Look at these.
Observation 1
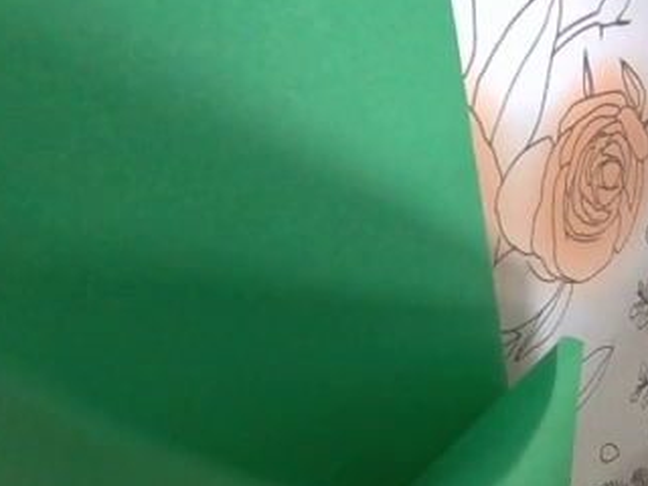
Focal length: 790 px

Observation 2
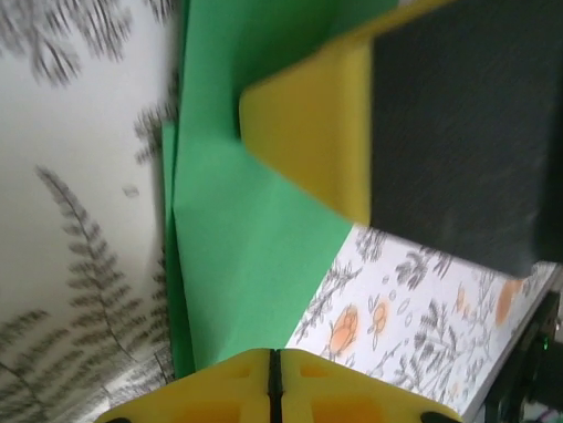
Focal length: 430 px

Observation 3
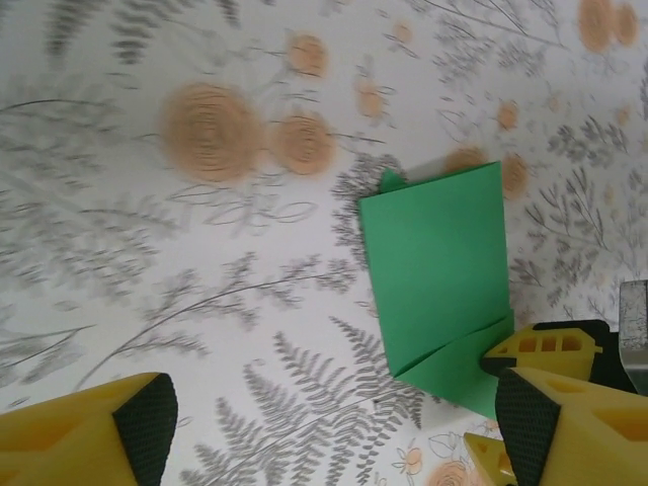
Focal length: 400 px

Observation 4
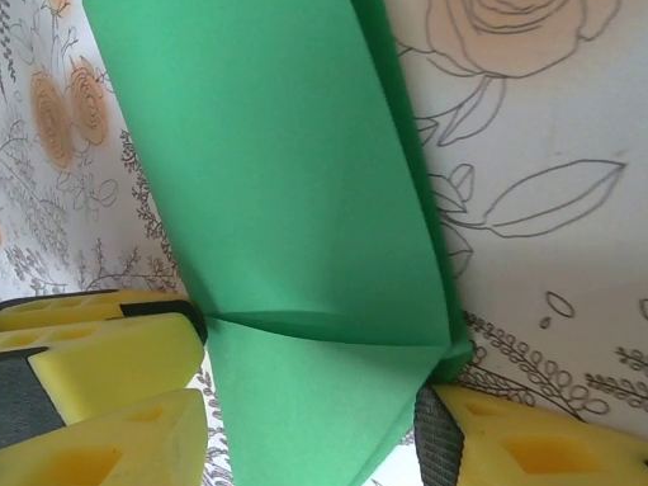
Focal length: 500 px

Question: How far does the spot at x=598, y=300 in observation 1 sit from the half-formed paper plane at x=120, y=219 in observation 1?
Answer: 76 mm

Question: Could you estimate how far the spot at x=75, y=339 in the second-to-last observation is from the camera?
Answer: 144 mm

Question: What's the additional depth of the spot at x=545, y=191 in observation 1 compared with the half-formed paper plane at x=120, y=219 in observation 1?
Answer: 37 mm

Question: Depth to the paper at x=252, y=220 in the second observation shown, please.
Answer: 116 mm

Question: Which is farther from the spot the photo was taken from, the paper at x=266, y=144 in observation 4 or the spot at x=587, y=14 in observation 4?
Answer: the paper at x=266, y=144 in observation 4

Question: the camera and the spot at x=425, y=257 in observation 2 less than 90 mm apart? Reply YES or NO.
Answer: NO

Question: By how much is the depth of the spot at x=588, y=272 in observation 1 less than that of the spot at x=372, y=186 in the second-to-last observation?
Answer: 92 mm

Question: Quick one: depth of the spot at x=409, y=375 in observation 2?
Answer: 223 mm

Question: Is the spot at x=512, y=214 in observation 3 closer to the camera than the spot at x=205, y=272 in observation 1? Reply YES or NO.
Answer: NO

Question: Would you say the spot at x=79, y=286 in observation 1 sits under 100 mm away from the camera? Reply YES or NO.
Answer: YES

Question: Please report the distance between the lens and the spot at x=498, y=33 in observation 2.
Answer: 70 mm

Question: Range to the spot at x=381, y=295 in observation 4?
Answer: 94 mm

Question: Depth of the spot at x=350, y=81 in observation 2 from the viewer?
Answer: 77 mm

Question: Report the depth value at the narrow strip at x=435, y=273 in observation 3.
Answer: 220 mm

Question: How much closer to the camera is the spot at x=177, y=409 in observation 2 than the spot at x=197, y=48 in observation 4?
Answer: 40 mm

